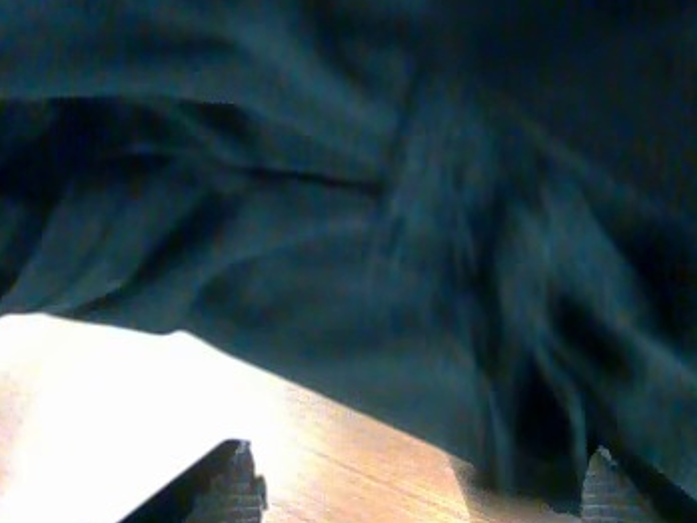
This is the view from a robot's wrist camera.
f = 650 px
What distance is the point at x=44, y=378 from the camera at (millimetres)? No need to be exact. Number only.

319

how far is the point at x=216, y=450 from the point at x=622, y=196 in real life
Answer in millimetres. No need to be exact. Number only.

120

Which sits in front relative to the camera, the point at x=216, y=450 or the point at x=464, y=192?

point at x=216, y=450

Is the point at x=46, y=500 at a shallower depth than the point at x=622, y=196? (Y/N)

N

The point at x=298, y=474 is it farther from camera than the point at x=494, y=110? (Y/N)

Y

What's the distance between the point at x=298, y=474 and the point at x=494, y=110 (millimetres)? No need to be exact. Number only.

174

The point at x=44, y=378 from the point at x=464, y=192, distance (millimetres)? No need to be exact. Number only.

233

